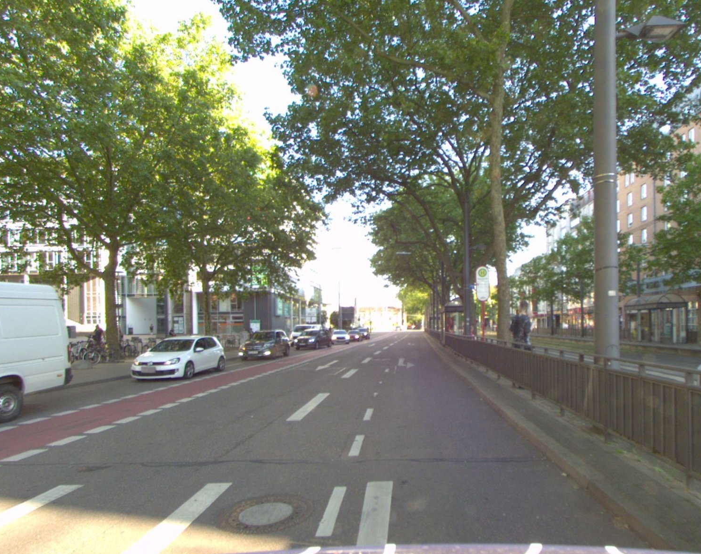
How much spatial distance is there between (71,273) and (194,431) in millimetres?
24291

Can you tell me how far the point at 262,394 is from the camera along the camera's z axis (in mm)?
11143

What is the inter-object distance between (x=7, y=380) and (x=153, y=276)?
27.6 metres

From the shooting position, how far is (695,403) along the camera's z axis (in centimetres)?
301

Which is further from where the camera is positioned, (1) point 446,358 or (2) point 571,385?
(1) point 446,358

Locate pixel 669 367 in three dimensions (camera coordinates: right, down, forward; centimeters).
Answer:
(1201, 339, 1482)

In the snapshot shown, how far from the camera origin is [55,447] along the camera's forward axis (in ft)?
21.9

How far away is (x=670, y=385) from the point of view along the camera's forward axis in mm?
3333

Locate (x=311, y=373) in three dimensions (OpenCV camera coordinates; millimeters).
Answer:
(-1390, 3659, 15905)

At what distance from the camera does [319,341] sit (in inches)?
1339

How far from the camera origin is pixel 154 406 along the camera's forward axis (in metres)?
9.93

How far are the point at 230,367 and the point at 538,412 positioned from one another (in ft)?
52.7

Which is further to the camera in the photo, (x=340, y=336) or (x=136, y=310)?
(x=136, y=310)

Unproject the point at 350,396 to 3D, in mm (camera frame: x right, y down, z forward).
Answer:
(37, 2903, 10132)

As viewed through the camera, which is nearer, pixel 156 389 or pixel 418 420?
pixel 418 420

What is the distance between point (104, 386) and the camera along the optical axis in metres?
14.5

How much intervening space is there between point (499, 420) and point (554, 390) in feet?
3.49

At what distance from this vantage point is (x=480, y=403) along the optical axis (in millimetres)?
8305

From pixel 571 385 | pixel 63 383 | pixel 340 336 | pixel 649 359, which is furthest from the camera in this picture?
pixel 340 336

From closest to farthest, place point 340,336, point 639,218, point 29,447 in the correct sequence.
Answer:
point 29,447, point 340,336, point 639,218

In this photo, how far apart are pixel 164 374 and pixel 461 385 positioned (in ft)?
30.3

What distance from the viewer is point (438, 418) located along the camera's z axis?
7270mm

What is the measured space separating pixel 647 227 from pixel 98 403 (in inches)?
2309
